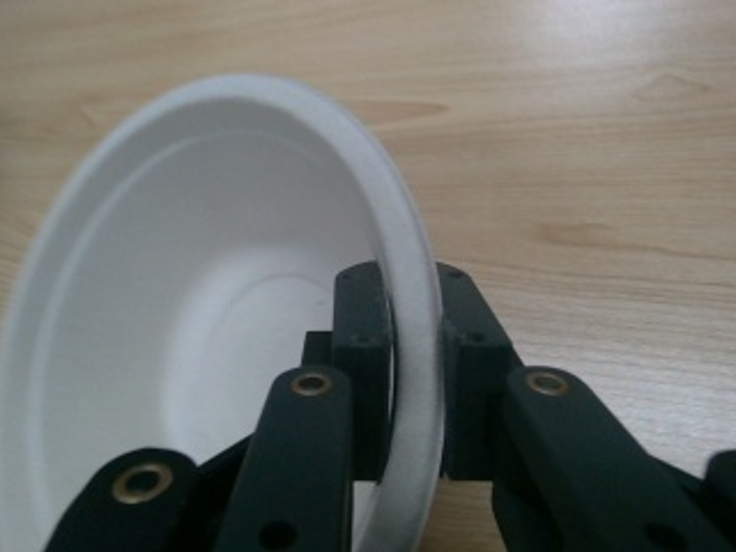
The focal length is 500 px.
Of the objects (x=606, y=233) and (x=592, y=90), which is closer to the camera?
(x=606, y=233)

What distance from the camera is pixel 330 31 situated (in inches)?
8.89

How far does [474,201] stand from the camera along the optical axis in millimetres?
166

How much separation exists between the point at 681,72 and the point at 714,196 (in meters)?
0.05

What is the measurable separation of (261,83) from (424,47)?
0.10 metres

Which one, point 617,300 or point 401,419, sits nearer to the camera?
point 401,419

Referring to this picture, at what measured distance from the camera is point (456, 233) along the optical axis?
162mm

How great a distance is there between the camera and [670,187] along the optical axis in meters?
0.15

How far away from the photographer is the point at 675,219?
0.15 m

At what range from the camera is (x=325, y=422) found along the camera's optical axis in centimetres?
6.3

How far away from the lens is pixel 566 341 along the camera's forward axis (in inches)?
5.42

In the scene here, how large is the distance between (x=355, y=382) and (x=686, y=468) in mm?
91

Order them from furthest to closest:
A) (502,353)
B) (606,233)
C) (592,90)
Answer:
1. (592,90)
2. (606,233)
3. (502,353)

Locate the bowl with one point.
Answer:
(169, 334)

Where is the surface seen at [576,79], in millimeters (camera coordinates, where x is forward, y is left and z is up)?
(177, -73, 69)

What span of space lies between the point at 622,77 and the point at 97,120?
0.757ft

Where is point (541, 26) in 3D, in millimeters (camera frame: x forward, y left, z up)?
(193, -67, 96)

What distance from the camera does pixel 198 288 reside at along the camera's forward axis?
193 mm
